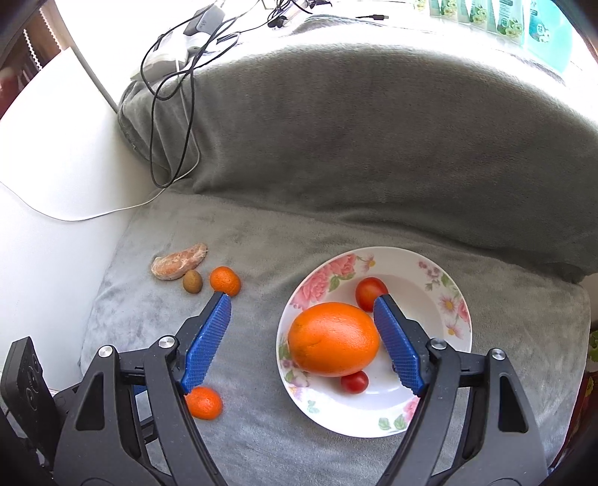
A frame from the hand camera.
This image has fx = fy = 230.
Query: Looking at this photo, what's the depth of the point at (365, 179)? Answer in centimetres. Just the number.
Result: 22.9
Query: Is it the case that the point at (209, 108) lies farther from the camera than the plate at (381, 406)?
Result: yes
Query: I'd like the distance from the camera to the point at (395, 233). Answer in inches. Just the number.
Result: 10.1
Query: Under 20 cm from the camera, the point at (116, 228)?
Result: no
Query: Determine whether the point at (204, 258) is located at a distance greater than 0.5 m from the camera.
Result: no
